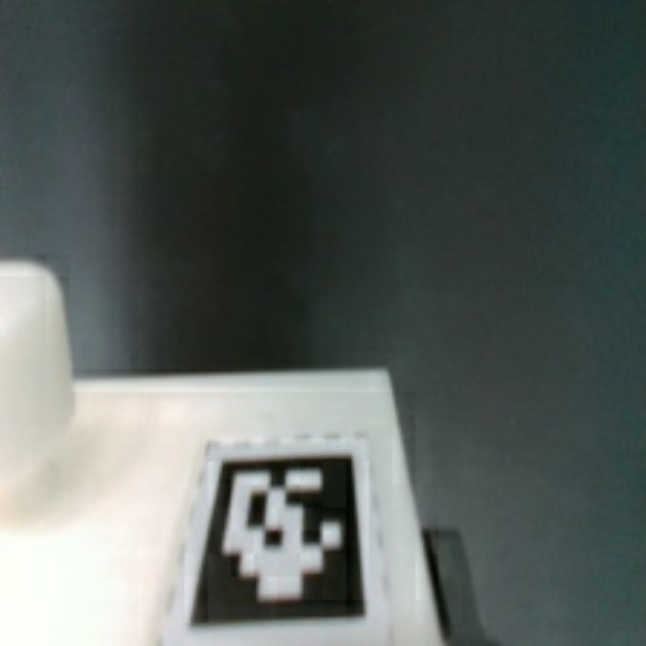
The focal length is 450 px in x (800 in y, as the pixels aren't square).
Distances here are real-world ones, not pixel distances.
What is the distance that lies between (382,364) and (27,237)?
0.111 metres

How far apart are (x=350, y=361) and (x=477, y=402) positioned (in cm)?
4.4

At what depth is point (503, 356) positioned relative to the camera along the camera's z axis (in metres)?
0.151

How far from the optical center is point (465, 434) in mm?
156

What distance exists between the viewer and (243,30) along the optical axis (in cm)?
12.9

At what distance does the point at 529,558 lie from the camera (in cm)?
16.6

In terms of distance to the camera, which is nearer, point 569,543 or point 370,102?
point 370,102

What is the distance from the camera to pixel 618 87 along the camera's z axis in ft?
0.451

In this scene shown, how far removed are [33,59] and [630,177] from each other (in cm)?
17.9

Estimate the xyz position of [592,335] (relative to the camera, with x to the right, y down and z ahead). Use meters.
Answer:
(0.088, 0.003, 0.152)

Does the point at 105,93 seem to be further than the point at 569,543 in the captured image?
No

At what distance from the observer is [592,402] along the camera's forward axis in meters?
0.156

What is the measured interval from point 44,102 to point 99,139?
16mm

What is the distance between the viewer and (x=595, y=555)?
0.168 m

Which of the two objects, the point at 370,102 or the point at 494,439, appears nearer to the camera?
the point at 370,102

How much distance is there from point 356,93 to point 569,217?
2.80 inches

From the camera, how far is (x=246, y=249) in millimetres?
141

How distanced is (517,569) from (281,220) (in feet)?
0.366

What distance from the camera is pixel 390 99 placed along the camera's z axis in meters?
0.135

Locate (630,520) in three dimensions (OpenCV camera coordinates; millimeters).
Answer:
(110, 41, 166)

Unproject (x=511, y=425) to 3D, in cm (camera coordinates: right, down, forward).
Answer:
(6.3, 2.1, 15.6)
